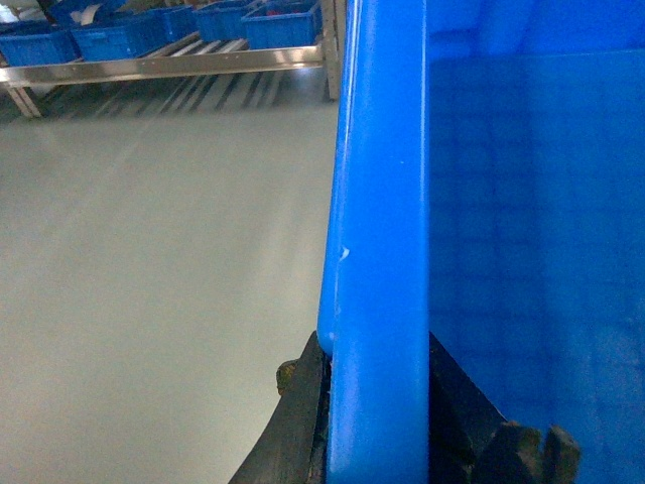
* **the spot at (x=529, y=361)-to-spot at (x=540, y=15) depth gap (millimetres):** 37
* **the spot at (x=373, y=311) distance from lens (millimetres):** 68
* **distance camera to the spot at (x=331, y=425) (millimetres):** 65
